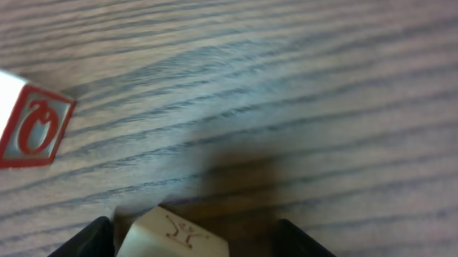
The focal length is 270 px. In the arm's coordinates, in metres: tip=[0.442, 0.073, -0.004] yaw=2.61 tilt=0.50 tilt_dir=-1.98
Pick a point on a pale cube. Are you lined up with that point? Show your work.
Pale cube: pixel (178, 250)
Spot straight below the gripper: (198, 232)
Gap right in the image ≈ -0.005 m
Gap up in the image ≈ 0.002 m
Image right, in the arm's axes = (cos(yaw), sin(yaw)) = (cos(2.61), sin(2.61)) = (-0.862, 0.507)
Image up, in the arm's axes = (-sin(yaw), cos(yaw)) = (-0.507, -0.862)
Move = gap right * image right + gap up * image up = -0.005 * (-0.862, 0.507) + 0.002 * (-0.507, -0.862) = (0.003, -0.004) m
Goal = tip + move = (0.442, 0.073) + (0.003, -0.004) = (0.445, 0.069) m
Distance to move = sqrt(0.003^2 + (-0.004)^2) = 0.005 m
Lined up (within 0.02 m)? 0.005 < 0.02, so yes
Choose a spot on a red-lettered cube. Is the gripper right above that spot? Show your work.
Red-lettered cube: pixel (6, 112)
Spot straight below the gripper: (198, 232)
Gap right in the image ≈ -0.057 m
Gap up in the image ≈ 0.040 m
Image right, in the arm's axes = (cos(yaw), sin(yaw)) = (cos(2.61), sin(2.61)) = (-0.862, 0.507)
Image up, in the arm's axes = (-sin(yaw), cos(yaw)) = (-0.507, -0.862)
Move = gap right * image right + gap up * image up = -0.057 * (-0.862, 0.507) + 0.040 * (-0.507, -0.862) = (0.029, -0.063) m
Goal = tip + move = (0.442, 0.073) + (0.029, -0.063) = (0.471, 0.010) m
Distance to move = sqrt(0.029^2 + (-0.063)^2) = 0.069 m
Lined up (within 0.02 m)? 0.069 >= 0.02, so no
